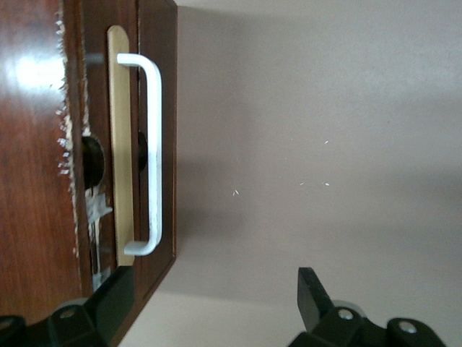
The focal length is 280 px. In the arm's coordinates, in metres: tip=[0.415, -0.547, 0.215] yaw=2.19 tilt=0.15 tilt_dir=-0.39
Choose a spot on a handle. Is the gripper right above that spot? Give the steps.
Handle: at (127, 59)
Spot straight below the gripper: (246, 195)
Offset right in the picture ≈ -0.075 m
Offset up in the picture ≈ 0.142 m
Picture right, in the arm's axes = (cos(yaw), sin(yaw)) = (cos(2.19), sin(2.19)) = (-0.580, 0.814)
Picture up, in the arm's axes = (-sin(yaw), cos(yaw)) = (-0.814, -0.580)
Move = offset right × picture right + offset up × picture up = -0.075 × (-0.580, 0.814) + 0.142 × (-0.814, -0.580) = (-0.072, -0.143) m
New position = tip + move = (0.415, -0.547) + (-0.072, -0.143) = (0.343, -0.690) m
Length of the move = √((-0.072)² + (-0.143)²) = 0.160 m
Lined up (within 0.02 m)? 0.160 ≥ 0.02, so no
